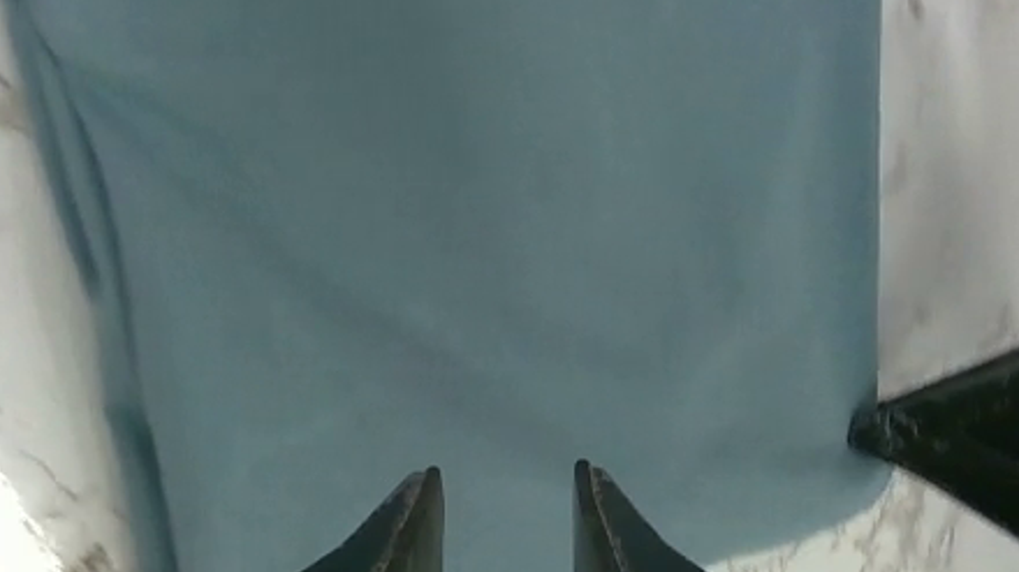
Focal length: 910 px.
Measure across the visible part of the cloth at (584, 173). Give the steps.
Real size ≈ 26.0 cm
Opposite edges: (90, 298), (876, 100)
Apparent size = √((876 - 90)² + (298 - 100)²) = 811 px
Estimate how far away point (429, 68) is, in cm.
25.4
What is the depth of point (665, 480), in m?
0.308
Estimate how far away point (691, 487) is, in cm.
31.4
